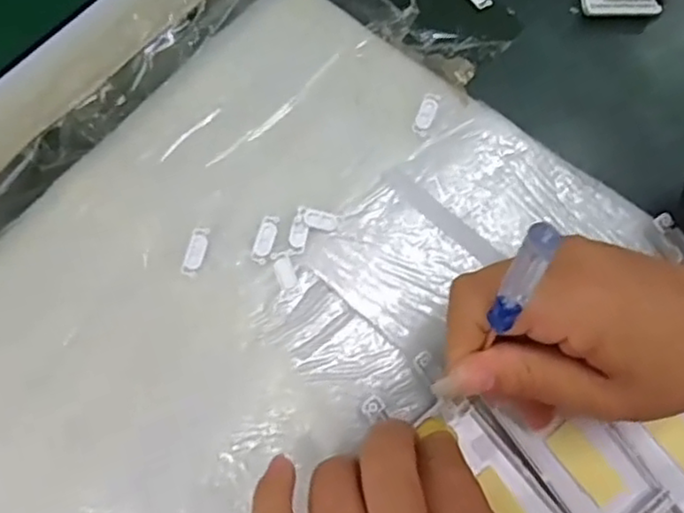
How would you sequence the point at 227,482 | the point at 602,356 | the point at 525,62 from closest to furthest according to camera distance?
the point at 602,356 < the point at 227,482 < the point at 525,62

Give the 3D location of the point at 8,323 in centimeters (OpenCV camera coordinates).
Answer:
(-15.1, 3.0, 31.9)

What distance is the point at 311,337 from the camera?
31.0 cm

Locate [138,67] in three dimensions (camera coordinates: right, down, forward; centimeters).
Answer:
(-10.4, -9.7, 34.3)

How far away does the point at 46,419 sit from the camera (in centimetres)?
31.1

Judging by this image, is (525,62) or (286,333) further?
(525,62)

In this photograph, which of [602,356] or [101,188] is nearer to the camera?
[602,356]

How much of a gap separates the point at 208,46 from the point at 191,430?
0.617 feet

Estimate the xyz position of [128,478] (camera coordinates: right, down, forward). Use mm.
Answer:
(-92, 96, 309)

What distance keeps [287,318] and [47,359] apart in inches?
4.27

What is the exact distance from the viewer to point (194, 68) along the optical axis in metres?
0.340

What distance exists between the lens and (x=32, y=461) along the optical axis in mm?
309

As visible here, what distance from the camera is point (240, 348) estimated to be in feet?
1.024

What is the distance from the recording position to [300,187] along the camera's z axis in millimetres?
322

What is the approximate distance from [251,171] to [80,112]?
9.4cm

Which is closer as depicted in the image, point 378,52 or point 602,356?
point 602,356

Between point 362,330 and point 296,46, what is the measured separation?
0.487 feet

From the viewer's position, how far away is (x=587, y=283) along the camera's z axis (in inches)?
9.25

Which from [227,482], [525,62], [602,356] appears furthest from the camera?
[525,62]

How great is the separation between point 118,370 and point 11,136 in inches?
5.10

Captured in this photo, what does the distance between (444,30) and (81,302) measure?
22.7cm

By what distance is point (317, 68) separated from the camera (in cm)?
33.3

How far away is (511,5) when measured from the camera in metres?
0.350
